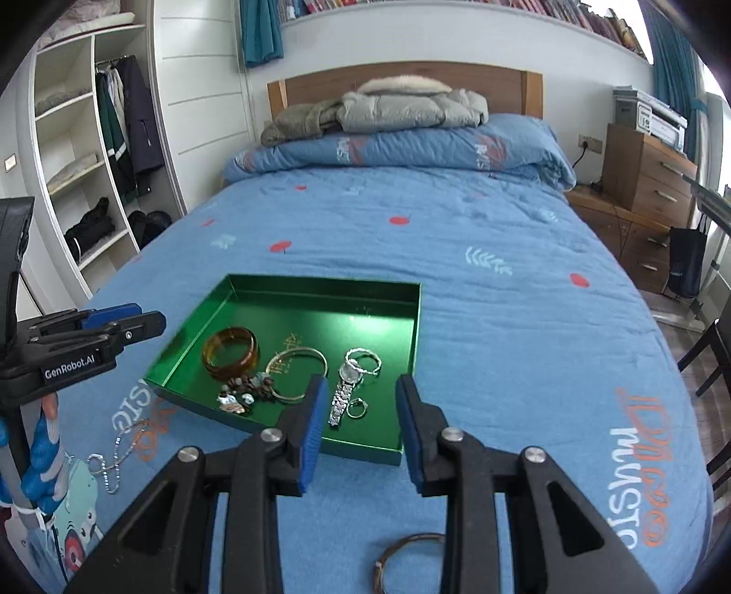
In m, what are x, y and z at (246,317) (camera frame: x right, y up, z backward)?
(-0.163, -0.014, -0.373)

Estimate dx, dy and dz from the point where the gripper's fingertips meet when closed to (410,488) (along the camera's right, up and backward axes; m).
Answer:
(0.039, -0.111, -0.063)

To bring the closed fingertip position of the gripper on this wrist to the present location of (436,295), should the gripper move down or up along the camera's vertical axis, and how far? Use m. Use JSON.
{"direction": "up", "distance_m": 0.054}

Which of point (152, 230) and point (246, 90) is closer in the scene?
point (152, 230)

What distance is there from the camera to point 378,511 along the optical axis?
0.586 ft

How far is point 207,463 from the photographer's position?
6.7cm

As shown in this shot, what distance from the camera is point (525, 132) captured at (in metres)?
0.814

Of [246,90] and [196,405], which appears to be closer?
[196,405]

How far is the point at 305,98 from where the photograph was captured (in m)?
1.279

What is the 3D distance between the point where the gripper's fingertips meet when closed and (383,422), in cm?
13.4

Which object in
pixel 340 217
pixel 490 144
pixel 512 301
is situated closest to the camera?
pixel 512 301

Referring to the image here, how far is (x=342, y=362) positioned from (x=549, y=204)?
808 millimetres

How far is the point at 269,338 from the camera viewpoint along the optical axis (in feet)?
1.111

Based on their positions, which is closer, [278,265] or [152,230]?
[278,265]

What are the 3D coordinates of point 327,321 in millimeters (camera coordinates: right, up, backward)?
(-43, -18, -354)

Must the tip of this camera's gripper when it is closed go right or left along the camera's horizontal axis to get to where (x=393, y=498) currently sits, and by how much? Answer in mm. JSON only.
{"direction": "right", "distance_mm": 25}

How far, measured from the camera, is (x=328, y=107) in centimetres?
100.1

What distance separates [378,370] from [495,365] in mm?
129

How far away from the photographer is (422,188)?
75.0 centimetres

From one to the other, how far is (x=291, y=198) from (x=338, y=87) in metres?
0.989

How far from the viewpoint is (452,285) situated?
39.7 cm

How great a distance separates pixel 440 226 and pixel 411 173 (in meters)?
0.451

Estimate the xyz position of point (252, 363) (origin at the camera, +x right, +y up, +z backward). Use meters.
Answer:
(-0.125, -0.064, -0.302)

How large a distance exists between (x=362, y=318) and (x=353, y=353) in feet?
0.185

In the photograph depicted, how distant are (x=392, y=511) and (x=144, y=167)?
153.5 centimetres

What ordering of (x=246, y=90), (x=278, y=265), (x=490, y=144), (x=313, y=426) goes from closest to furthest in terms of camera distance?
1. (x=313, y=426)
2. (x=278, y=265)
3. (x=490, y=144)
4. (x=246, y=90)

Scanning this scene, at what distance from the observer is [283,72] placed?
1.220 m
